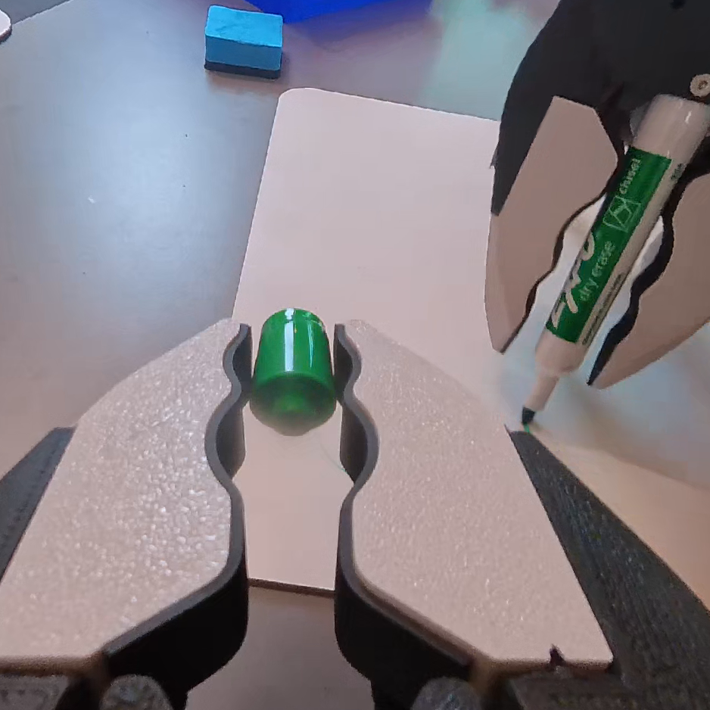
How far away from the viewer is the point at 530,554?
0.077 meters

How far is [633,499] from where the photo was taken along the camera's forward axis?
0.237 metres

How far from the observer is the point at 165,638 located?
0.209 feet

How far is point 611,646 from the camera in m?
0.067

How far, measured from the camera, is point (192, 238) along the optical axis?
28.1cm

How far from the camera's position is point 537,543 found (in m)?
0.079

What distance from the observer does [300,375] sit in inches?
4.76

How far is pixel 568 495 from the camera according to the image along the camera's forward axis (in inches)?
3.42

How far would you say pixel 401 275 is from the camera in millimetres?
294

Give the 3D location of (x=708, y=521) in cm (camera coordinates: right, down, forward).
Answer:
(12.7, 6.3, 23.7)
